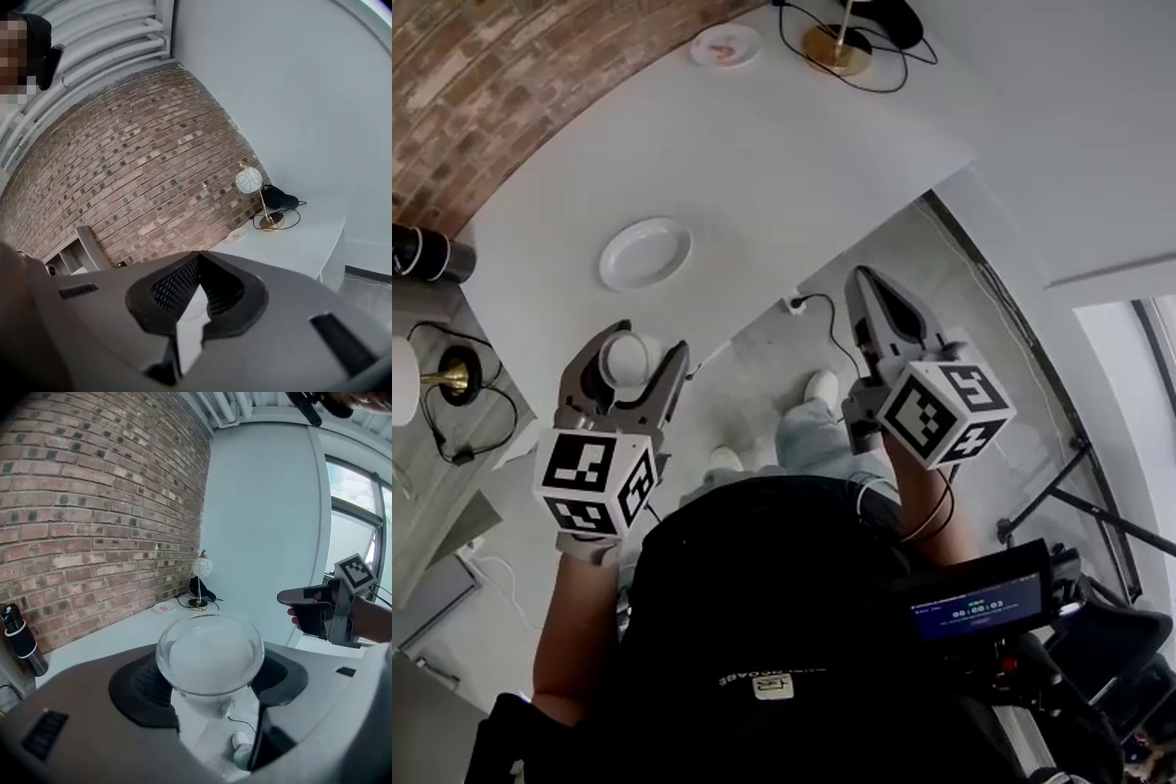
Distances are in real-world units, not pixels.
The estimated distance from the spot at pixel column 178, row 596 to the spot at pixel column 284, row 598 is 85.9 cm.
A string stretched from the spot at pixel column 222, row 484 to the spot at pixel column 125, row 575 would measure 114.9 cm.
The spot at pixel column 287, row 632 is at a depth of 84.8 cm.
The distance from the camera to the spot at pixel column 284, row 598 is 19.1 cm.
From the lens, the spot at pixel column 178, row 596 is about 98.6 cm away.
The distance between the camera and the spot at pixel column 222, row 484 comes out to 85.7 cm.
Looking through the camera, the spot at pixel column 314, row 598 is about 14.1 cm away.
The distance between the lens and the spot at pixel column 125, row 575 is 57.4 cm.
